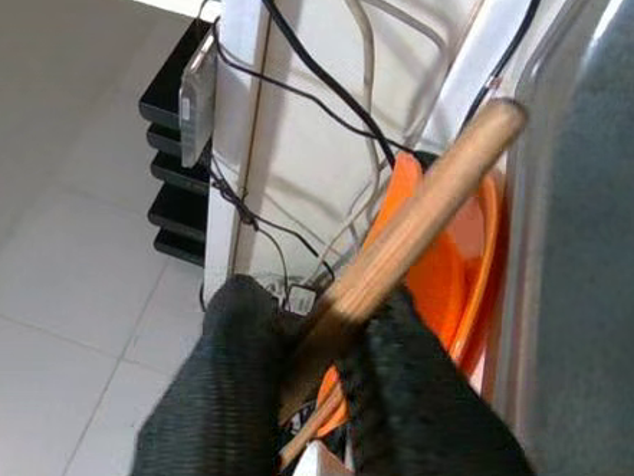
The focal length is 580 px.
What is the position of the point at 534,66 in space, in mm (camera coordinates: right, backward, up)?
(140, -391, 111)

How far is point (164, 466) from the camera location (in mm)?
57

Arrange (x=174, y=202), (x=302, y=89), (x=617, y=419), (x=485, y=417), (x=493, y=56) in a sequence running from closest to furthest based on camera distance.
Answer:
1. (x=485, y=417)
2. (x=617, y=419)
3. (x=493, y=56)
4. (x=302, y=89)
5. (x=174, y=202)

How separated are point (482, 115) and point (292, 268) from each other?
29.36 inches

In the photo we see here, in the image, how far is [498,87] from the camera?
47.3cm

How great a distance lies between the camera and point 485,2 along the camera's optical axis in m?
0.460

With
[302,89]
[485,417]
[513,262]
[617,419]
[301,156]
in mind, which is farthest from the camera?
[301,156]

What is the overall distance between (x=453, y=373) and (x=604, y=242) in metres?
0.269

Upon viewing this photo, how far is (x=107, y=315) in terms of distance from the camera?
0.958 meters

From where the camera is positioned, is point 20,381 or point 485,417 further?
point 20,381

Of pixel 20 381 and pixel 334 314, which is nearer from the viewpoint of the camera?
pixel 334 314

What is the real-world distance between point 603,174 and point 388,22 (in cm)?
23.9

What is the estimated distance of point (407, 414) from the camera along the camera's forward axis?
0.213ft

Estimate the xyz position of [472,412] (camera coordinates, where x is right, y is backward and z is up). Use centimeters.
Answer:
(1.7, -6.5, -2.0)

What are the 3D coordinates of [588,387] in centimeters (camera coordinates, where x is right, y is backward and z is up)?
(12.0, -26.2, -6.6)

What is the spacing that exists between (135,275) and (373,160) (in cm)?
58.6

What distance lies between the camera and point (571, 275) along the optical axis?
0.972ft

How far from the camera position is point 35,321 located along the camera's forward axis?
936 mm

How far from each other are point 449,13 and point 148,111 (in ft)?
1.227

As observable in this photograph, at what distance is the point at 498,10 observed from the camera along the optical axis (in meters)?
0.454

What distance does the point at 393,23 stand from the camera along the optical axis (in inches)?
19.26

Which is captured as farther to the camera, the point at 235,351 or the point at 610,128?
the point at 610,128

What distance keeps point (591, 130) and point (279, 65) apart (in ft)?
0.994
